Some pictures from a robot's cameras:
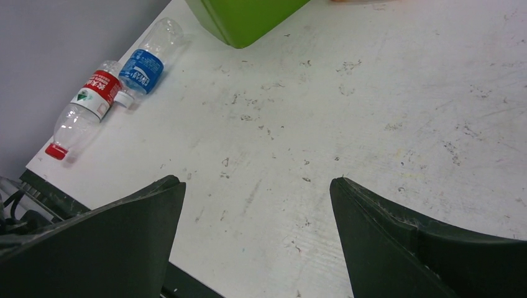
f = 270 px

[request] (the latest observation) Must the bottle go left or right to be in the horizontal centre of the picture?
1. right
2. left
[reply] 1
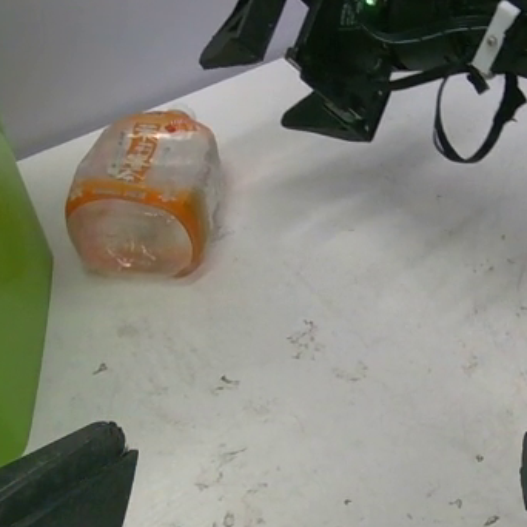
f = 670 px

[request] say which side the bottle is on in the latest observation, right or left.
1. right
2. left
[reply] 2
